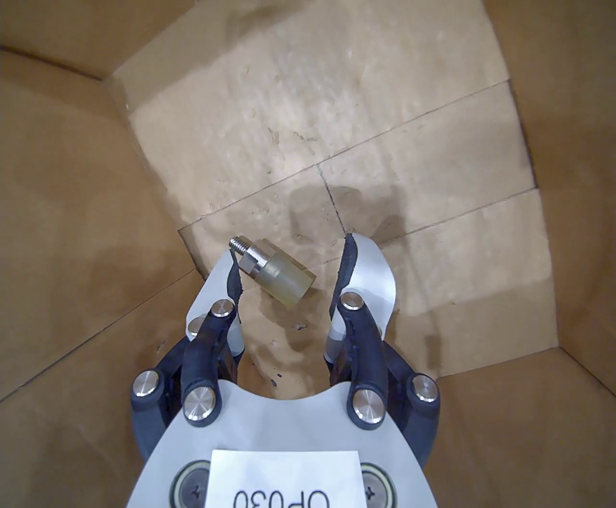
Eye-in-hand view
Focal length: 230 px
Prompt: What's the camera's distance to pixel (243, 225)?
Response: It's roughly 19.0 in from the lens.

